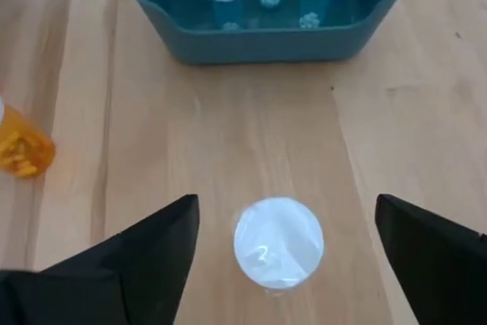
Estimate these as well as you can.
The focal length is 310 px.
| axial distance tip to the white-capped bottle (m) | 0.031 |
